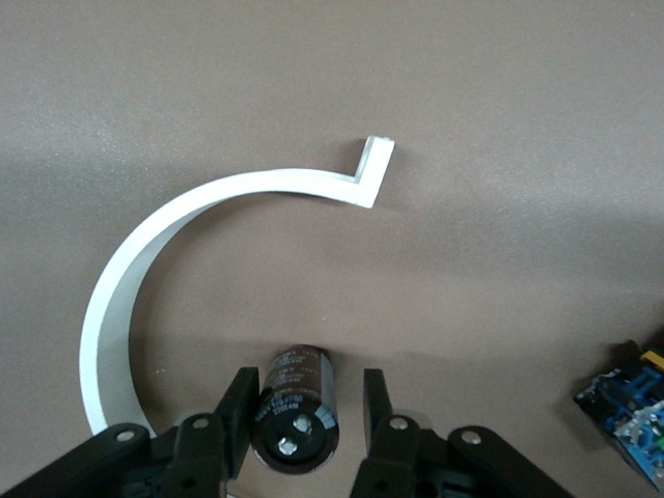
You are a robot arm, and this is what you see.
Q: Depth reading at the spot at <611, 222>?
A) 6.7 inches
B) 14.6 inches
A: A
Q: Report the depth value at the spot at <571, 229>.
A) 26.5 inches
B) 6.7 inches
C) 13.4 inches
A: B
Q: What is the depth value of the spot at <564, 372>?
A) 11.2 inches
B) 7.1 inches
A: B
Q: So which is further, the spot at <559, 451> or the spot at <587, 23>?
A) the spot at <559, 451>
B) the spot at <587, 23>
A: A
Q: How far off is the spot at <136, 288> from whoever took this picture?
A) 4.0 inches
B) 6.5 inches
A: B
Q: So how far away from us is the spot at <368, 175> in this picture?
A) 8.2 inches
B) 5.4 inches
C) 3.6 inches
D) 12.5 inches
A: B
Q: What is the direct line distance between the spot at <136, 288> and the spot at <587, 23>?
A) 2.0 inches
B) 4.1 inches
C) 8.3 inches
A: C
